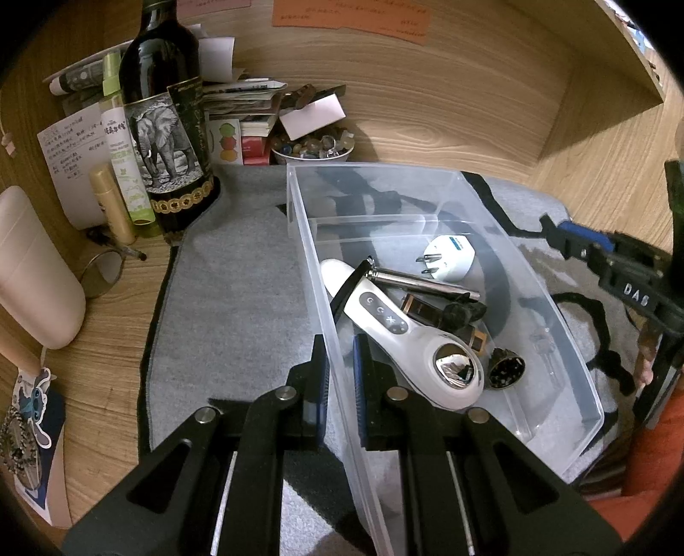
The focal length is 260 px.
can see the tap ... No
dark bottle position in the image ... <164, 124>
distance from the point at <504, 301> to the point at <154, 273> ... 31.7 centimetres
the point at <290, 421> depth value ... 6.9 centimetres
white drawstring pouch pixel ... Can't see any white drawstring pouch
